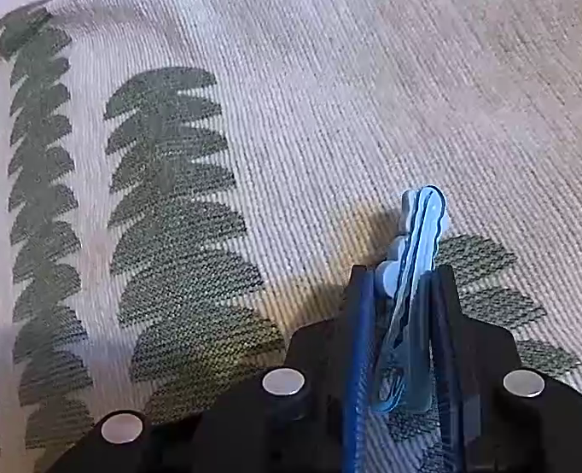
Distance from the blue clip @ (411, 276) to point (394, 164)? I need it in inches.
1.6 inches

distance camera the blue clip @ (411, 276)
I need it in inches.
4.8 inches

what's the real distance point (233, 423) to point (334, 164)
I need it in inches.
3.7 inches

